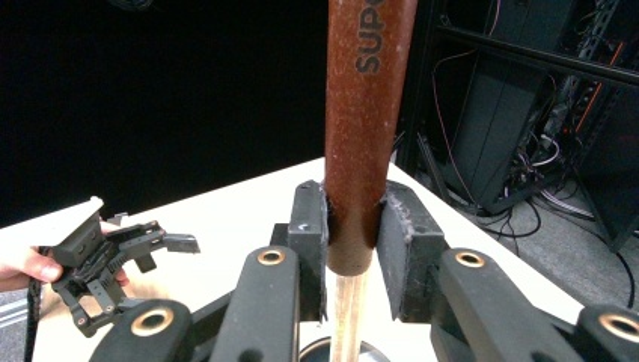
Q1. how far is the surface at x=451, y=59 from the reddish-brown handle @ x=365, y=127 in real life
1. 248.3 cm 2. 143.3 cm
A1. 2.

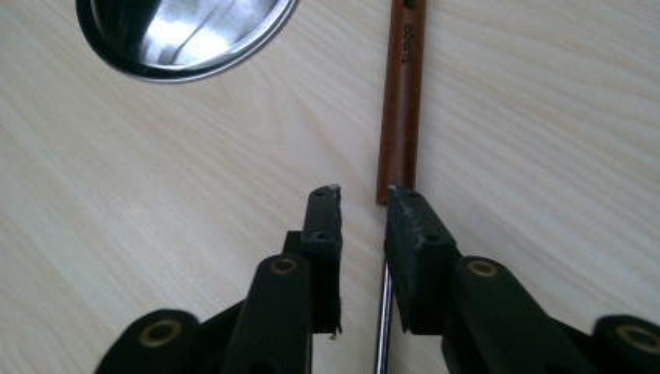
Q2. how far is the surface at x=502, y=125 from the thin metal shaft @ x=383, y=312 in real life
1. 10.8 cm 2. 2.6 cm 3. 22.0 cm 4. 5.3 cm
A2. 1.

